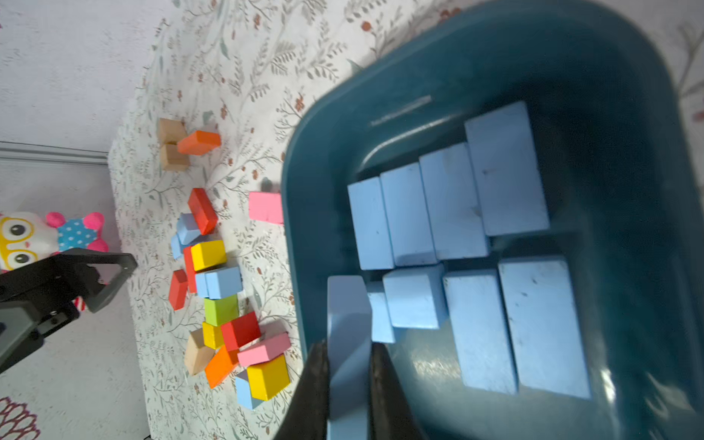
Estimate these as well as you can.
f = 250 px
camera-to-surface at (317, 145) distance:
162 millimeters
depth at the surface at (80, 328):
629 millimeters
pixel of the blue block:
(348, 307)
